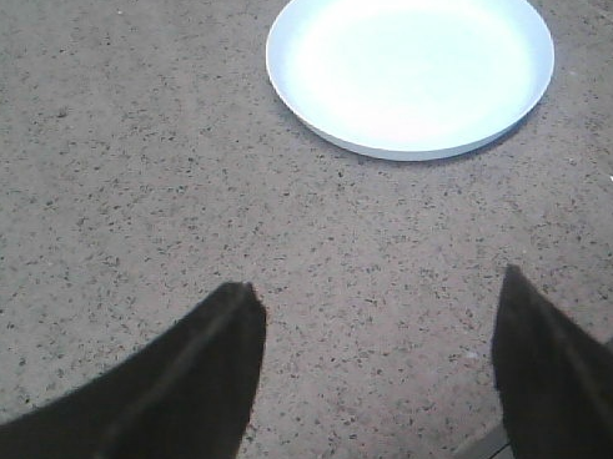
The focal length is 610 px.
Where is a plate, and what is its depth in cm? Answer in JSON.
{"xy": [407, 59], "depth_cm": 40.6}
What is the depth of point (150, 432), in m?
0.075
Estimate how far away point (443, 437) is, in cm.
26.4
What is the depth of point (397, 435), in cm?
26.4
